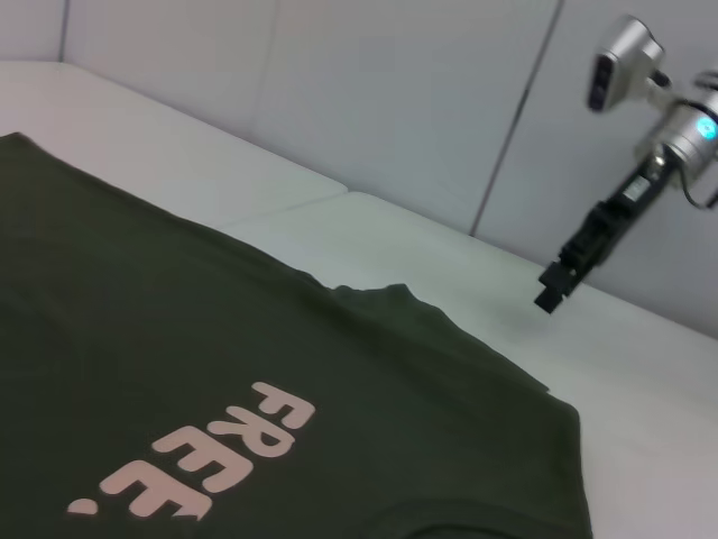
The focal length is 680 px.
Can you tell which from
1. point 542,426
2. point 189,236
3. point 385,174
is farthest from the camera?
point 385,174

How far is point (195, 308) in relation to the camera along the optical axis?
1.748 ft

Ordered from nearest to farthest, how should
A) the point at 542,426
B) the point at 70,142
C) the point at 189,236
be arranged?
the point at 542,426 → the point at 189,236 → the point at 70,142

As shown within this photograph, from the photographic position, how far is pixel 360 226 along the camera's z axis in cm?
82.9

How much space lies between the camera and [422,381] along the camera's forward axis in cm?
51.8

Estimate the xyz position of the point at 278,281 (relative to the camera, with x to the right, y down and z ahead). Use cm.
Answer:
(-6.5, 0.7, 60.8)

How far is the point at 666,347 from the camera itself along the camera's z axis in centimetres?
73.6

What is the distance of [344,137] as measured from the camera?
0.96 m

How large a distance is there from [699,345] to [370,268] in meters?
0.38

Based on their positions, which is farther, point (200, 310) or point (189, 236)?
point (189, 236)

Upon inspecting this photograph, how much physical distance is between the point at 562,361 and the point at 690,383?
0.459 feet

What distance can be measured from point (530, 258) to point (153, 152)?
0.50 m

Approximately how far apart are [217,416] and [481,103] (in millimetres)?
591

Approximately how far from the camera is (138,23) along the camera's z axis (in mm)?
1060

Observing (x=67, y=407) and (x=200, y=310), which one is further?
(x=200, y=310)

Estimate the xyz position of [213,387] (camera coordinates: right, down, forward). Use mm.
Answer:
(-90, 74, 446)

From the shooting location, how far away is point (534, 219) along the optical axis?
2.862ft

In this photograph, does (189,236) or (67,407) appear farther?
(189,236)

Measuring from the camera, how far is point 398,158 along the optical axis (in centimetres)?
93.4

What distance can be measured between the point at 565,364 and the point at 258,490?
0.36 meters

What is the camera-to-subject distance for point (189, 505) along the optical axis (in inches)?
13.79

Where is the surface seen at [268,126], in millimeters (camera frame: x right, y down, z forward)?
(-122, -219, 1012)

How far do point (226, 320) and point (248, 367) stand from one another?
6.2 centimetres
